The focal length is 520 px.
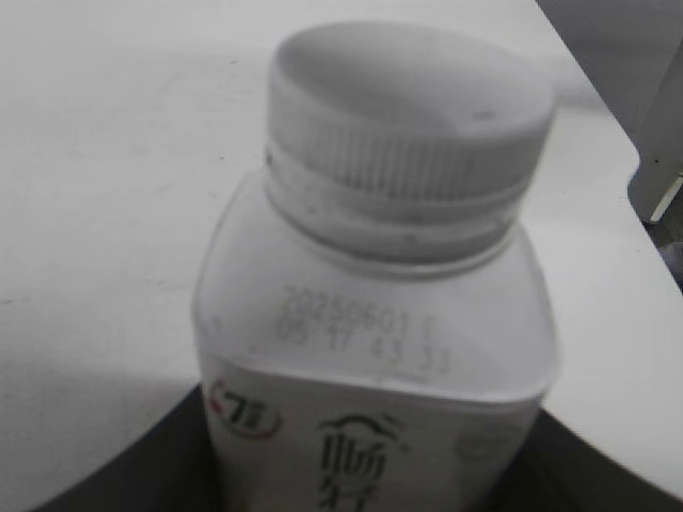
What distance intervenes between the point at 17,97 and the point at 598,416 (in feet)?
1.00

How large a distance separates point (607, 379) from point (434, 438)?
12.4 centimetres

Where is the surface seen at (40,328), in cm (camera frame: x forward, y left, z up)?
(17.1, 9.7, -2.9)

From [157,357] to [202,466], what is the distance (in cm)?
8.5

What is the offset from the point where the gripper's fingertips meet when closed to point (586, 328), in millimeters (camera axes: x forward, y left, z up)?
(72, -86, 3)

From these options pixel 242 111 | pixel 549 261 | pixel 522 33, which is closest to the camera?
pixel 549 261

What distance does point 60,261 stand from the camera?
0.633ft

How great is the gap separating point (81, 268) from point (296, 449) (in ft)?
0.46

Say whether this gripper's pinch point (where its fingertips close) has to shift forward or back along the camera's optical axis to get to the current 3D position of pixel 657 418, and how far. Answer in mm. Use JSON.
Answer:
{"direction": "forward", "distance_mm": 47}

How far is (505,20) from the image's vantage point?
0.43 m

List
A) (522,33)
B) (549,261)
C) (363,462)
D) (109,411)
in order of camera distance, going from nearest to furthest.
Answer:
(363,462)
(109,411)
(549,261)
(522,33)

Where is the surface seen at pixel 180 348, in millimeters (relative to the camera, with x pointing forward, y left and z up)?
(168, 51, -35)

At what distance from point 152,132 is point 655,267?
9.41 inches

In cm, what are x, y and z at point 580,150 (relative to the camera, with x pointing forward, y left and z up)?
(28.5, -12.9, 4.7)

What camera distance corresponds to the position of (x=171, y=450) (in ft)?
0.27

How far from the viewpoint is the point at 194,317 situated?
0.18 metres

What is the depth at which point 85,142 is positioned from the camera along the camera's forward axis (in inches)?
9.96

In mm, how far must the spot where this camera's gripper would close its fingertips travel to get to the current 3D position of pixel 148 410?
68

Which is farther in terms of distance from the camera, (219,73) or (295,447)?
(219,73)

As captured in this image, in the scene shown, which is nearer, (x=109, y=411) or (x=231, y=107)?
(x=109, y=411)

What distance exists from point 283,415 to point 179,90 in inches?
10.32

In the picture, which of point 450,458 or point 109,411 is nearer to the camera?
point 450,458

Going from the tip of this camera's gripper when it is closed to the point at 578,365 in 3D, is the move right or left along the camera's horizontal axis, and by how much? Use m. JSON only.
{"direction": "right", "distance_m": 0.078}

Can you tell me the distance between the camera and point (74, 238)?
0.659ft

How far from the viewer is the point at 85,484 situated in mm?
73

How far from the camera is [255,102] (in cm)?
29.5

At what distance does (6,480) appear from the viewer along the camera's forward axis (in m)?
0.13
